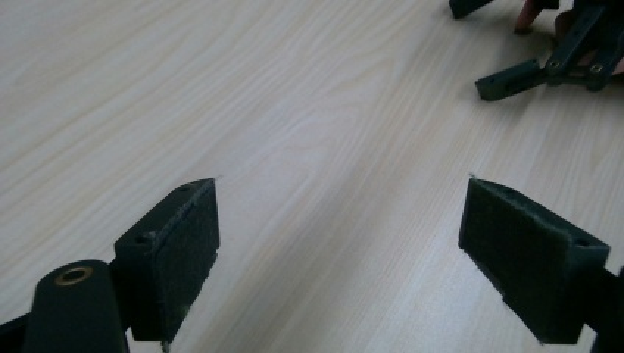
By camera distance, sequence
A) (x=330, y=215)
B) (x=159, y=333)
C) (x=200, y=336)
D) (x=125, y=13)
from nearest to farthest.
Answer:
(x=159, y=333) → (x=200, y=336) → (x=330, y=215) → (x=125, y=13)

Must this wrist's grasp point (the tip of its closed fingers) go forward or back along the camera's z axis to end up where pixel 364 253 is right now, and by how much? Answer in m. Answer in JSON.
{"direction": "forward", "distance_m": 0.074}

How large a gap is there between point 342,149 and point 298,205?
5.1 cm

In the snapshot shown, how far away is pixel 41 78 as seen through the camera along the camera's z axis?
213 millimetres

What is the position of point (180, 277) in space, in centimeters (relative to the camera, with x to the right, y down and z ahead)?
(-3.1, 2.3, 7.4)

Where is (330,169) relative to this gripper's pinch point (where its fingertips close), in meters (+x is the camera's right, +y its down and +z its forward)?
(0.002, -0.012, 0.096)

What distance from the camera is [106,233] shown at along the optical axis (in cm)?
17.6

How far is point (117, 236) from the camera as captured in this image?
17.5cm

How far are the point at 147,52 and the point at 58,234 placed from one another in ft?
0.454

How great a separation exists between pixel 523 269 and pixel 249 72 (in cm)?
21.2

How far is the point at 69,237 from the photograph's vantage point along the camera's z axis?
0.566 feet

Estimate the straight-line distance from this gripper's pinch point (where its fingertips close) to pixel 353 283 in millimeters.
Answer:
86

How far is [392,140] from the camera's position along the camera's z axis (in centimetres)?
22.5

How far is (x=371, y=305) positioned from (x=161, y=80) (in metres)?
0.202

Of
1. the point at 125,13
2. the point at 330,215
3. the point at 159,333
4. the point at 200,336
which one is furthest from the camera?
the point at 125,13

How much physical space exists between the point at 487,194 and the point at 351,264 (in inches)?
4.39

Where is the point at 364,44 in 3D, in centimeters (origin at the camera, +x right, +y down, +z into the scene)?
(4.3, -10.9, 26.3)

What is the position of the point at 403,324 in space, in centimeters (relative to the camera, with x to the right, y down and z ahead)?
(5.0, 8.1, 17.4)

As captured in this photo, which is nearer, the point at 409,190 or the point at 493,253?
the point at 493,253

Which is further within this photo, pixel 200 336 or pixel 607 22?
pixel 607 22

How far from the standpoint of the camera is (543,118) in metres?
0.251

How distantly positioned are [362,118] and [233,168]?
9.8 cm

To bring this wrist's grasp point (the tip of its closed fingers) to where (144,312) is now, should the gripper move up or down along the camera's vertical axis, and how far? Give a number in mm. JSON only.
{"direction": "down", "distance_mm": 21}

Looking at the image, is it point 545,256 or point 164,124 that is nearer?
point 545,256

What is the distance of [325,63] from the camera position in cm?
24.9

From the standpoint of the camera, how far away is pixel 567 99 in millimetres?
263

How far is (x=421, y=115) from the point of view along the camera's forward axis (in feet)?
0.778
